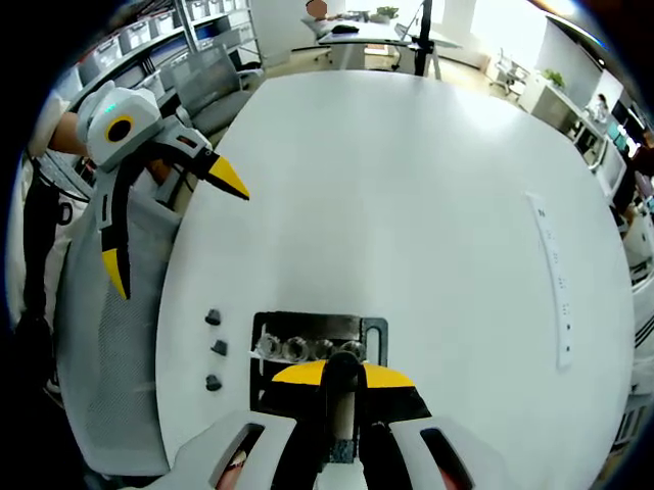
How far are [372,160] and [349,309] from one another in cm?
20.9

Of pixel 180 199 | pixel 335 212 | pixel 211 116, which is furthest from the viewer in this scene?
pixel 180 199

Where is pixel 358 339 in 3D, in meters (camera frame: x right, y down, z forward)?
(0.017, 0.064, 0.165)

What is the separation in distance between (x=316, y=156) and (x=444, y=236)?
210 millimetres

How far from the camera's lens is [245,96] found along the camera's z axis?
41.44 inches

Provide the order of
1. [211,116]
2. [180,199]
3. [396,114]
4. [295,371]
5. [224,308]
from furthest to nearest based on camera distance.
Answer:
[180,199] → [211,116] → [396,114] → [224,308] → [295,371]

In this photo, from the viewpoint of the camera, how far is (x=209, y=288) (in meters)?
0.231

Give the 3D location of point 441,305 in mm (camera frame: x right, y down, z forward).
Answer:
(113, 50, 211)

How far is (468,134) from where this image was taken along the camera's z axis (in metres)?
0.315

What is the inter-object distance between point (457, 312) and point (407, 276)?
0.071 m

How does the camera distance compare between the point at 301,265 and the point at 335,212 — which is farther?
the point at 335,212

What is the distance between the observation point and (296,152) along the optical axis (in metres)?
0.302

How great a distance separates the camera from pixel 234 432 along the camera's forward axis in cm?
4.4

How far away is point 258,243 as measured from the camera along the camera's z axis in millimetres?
248

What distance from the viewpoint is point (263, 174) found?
0.950 ft

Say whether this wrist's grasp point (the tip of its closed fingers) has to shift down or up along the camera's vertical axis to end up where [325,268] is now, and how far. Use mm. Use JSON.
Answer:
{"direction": "up", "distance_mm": 52}

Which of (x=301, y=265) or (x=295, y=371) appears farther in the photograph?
(x=301, y=265)

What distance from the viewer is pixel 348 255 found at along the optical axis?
9.31 inches

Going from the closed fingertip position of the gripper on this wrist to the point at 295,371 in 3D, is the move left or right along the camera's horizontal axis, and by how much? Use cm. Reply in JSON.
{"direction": "left", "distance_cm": 2.3}

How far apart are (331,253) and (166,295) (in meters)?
0.238

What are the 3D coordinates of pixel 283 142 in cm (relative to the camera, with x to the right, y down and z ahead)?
(-8.8, -19.4, 31.4)

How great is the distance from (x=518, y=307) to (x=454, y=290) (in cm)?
10.5

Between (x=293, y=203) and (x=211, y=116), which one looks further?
(x=211, y=116)

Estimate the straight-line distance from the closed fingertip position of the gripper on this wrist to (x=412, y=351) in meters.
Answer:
0.106

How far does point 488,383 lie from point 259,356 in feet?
0.808

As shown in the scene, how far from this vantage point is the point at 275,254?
0.793ft

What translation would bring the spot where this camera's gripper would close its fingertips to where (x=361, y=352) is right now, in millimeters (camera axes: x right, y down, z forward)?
(15, 11, 32)
